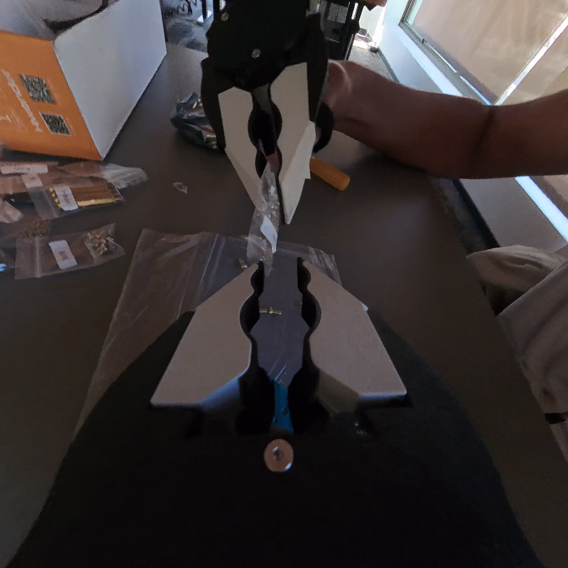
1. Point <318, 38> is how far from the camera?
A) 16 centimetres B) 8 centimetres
A
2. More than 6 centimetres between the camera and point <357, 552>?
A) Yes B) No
B
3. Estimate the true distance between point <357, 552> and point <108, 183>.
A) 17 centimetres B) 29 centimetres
B
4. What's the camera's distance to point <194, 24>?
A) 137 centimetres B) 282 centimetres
B
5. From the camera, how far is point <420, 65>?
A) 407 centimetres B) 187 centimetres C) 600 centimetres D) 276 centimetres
D
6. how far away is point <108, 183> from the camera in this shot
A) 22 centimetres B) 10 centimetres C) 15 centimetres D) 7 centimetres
A
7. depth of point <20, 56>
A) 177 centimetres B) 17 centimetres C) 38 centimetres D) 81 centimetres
B
